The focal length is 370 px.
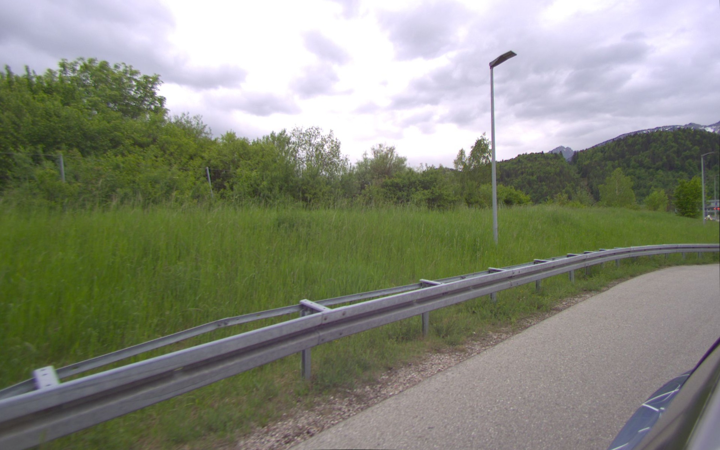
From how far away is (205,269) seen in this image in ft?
17.1

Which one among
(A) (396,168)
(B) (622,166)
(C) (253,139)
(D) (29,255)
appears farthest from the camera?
(B) (622,166)

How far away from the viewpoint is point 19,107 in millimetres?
12037

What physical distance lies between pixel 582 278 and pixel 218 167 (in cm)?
1357

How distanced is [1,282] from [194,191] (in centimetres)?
828

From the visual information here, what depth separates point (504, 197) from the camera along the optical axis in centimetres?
3023

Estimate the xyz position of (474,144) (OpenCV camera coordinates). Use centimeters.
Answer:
(1639, -1009, 5112)

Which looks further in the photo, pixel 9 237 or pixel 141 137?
pixel 141 137

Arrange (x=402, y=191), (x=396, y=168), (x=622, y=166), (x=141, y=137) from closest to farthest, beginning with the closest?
(x=141, y=137) → (x=402, y=191) → (x=396, y=168) → (x=622, y=166)

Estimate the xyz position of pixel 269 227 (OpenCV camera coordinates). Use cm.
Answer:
(-180, 13, 786)

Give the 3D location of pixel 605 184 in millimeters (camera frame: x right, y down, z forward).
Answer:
(43813, -6118, 65269)

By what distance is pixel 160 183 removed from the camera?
11019mm

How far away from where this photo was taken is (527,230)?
12.6 metres

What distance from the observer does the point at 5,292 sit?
393 cm

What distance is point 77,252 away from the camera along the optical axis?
4.97 meters

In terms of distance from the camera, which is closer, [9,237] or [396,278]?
[9,237]

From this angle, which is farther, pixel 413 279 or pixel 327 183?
pixel 327 183

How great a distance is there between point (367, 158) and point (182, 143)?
10519 millimetres

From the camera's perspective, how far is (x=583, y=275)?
32.4 feet

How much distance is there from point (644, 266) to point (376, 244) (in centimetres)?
914

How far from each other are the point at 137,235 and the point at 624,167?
77.2m

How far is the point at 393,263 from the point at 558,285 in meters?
3.66

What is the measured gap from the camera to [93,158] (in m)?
11.2
